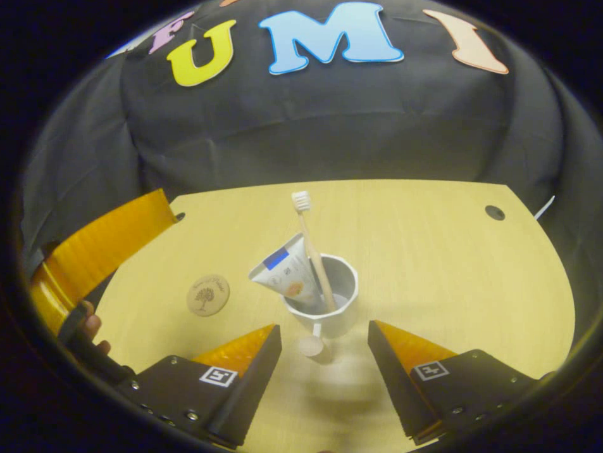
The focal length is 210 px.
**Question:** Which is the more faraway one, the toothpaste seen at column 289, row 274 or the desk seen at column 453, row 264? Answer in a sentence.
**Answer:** When the toothpaste seen at column 289, row 274 and the desk seen at column 453, row 264 are compared by camera distance, the farther is the desk.

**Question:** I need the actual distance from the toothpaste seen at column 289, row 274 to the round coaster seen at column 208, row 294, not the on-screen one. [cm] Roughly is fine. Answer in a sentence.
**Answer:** Measured in 3D, the distance from the toothpaste seen at column 289, row 274 to the round coaster seen at column 208, row 294 is 25 cm.

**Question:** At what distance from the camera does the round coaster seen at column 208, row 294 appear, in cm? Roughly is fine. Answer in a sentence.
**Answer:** Seen from the camera, the round coaster seen at column 208, row 294 lies at a depth of 31 cm.

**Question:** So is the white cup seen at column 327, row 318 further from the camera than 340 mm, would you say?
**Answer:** no

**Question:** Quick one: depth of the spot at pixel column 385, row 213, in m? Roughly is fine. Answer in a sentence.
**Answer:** From the viewpoint of this photo, the spot at pixel column 385, row 213 is 0.38 m away.

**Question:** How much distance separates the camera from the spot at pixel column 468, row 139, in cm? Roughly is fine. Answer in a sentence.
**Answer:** In this image, the depth of the spot at pixel column 468, row 139 is roughly 34 cm.

